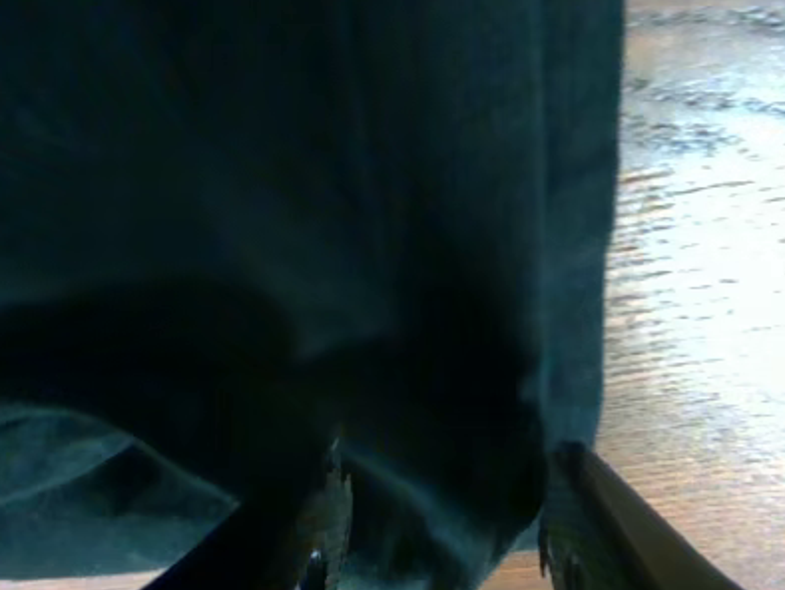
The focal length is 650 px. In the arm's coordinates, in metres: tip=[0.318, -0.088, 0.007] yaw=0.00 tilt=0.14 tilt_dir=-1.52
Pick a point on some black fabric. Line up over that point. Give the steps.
Black fabric: pixel (216, 106)
Where the gripper would land: (445, 448)
Error right in the image ≈ -0.028 m
Error up in the image ≈ 0.051 m
Image right, in the arm's axes = (cos(yaw), sin(yaw)) = (cos(0.00), sin(0.00)) = (1.000, 0.000)
Image up, in the arm's axes = (-sin(yaw), cos(yaw)) = (0.000, 1.000)
Move = error right × image right + error up × image up = -0.028 × (1.000, 0.000) + 0.051 × (0.000, 1.000) = (-0.028, 0.051) m
Target = tip + move = (0.318, -0.088) + (-0.028, 0.051) = (0.290, -0.037) m
Distance to move = √((-0.028)² + 0.051²) = 0.058 m
Lined up already (within 0.02 m)? 0.058 ≥ 0.02, so no
